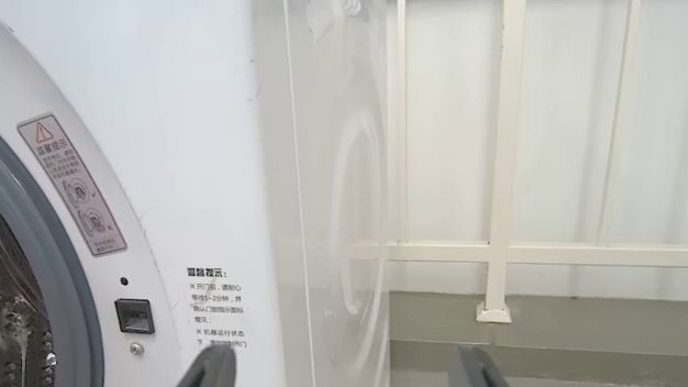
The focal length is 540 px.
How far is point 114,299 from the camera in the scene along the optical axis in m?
0.322

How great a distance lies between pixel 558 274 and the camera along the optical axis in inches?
53.08

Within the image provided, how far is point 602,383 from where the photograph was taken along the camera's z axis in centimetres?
108.3

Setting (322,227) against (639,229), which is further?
(639,229)

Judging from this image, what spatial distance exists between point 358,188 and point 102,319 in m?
0.245

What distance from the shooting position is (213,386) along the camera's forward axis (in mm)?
89

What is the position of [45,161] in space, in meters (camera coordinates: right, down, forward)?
(-0.170, -0.018, 0.311)

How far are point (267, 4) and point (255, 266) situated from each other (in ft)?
0.403

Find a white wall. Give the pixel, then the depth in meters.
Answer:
(677, 120), 1.206 meters

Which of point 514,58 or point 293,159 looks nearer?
point 293,159

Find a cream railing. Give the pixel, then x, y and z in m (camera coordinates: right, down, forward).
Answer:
[506, 99], at (0.314, -0.176, 1.130)

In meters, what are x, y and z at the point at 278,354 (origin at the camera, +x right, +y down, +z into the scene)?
(-0.037, 0.088, 0.286)

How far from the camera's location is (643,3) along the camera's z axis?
1187mm

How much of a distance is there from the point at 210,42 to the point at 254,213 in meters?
0.079

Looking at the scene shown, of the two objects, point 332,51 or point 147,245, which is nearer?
point 147,245

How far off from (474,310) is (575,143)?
43.5 cm

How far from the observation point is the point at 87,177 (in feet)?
1.008

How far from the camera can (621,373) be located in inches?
42.34

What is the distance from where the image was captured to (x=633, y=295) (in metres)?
1.326
